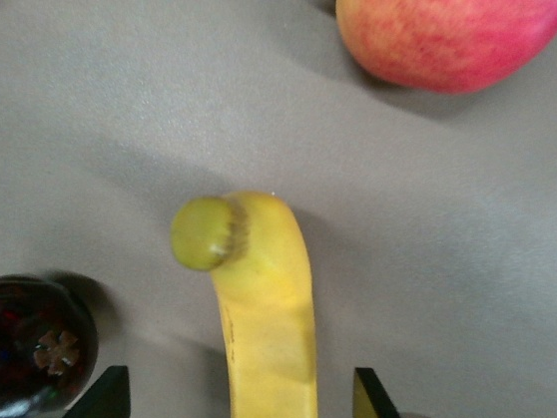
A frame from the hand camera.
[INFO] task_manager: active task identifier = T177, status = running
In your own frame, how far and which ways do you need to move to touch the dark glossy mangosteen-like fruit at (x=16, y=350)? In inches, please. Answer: 3 to the left; 1 up; 1 back
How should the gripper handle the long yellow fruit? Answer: It should grasp the fruit gently, with light pressure, to avoid bruising it.
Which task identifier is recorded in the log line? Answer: The recorded task identifier is T177.
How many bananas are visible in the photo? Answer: One banana
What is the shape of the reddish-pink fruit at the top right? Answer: The visible part of the fruit has a smooth, rounded shape.
